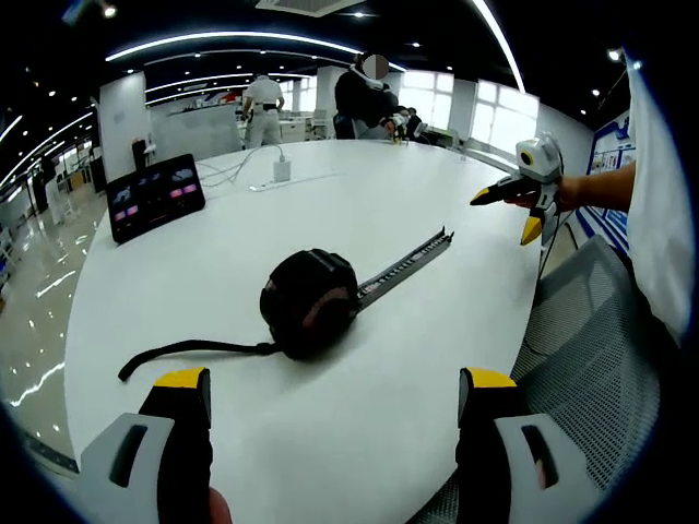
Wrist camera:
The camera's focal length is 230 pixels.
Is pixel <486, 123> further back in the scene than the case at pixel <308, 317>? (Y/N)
Y.

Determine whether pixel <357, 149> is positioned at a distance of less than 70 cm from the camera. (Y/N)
N.

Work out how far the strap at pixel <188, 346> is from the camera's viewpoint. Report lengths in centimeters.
16.8

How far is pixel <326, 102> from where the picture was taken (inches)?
194.0

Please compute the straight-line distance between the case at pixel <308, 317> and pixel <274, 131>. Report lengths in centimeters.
270.5

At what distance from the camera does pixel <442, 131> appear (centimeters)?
404.0

